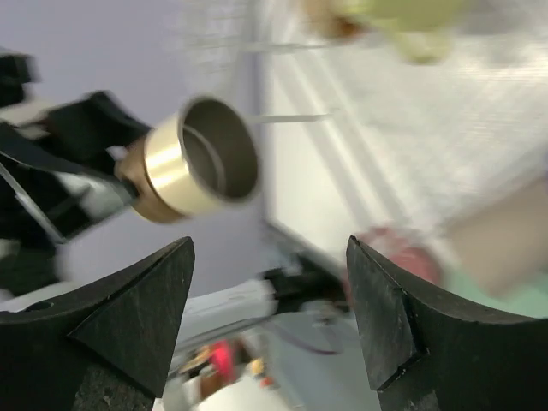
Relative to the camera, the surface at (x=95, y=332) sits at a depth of 7.2 centimetres.
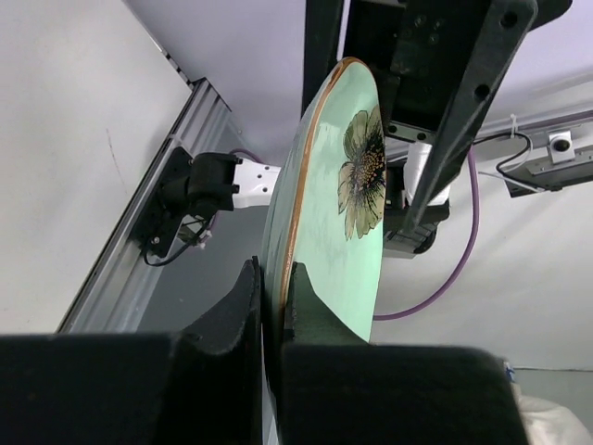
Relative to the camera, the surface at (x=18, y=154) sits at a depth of 42.5 centimetres.
